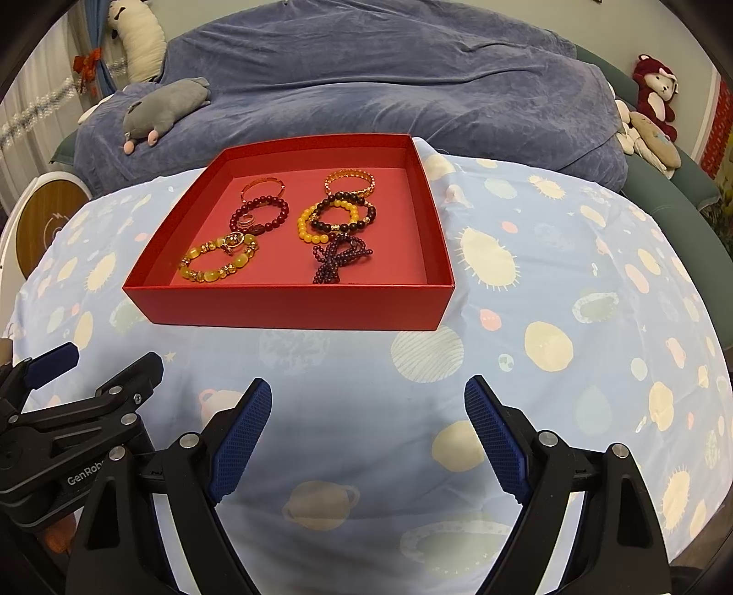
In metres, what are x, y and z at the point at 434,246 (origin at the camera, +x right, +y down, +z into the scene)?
(0.048, -0.045, 0.200)

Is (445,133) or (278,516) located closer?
(278,516)

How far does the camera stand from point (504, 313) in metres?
0.203

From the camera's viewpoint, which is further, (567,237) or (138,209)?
(138,209)

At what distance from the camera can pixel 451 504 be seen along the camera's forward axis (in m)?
0.129

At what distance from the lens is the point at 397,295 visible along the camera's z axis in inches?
6.40

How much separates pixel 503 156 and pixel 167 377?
945mm

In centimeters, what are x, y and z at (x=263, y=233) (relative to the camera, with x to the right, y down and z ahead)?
(-10.2, -7.3, 25.9)

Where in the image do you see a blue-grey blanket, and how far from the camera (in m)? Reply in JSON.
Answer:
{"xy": [390, 87], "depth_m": 0.778}

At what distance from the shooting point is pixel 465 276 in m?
0.210

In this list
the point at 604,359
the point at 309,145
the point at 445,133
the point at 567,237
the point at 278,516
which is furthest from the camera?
the point at 445,133

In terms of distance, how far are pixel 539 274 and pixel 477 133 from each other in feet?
2.252

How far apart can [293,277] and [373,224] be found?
94 mm

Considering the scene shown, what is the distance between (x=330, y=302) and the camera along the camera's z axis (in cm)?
16.9

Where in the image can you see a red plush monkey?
[653,94]

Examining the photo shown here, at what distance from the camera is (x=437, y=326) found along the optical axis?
191mm

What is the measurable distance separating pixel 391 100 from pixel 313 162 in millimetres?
592

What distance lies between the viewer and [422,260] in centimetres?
23.4

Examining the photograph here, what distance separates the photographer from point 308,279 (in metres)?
0.224
